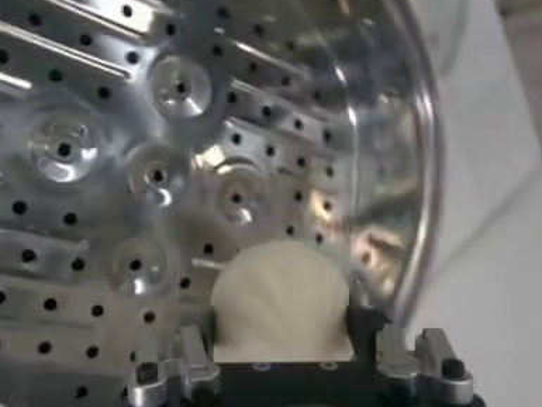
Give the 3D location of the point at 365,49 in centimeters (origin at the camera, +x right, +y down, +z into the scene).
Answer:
(5.8, -9.4, 28.6)

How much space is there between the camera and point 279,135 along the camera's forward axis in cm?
30.3

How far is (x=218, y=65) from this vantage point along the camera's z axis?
28.0cm

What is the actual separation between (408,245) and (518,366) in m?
0.25

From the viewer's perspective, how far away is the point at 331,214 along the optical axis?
0.32 m

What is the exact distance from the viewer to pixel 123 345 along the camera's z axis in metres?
0.26

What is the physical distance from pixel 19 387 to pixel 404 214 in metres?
0.23

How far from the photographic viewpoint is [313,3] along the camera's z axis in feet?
0.96

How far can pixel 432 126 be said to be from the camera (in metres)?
0.27

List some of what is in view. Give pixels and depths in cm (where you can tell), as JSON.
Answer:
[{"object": "baozi", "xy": [280, 302]}, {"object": "perforated steel tray", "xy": [78, 171], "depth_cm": 24.3}]

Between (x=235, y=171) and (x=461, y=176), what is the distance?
0.41 m

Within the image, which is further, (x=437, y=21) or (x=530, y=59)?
(x=530, y=59)

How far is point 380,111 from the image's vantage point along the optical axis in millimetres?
299

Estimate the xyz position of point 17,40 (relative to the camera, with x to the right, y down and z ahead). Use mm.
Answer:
(-125, -80, 225)

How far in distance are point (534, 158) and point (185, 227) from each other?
0.59 meters

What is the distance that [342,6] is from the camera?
0.28 m

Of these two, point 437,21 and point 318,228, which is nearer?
point 318,228

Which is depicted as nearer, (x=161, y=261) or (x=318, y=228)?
(x=161, y=261)
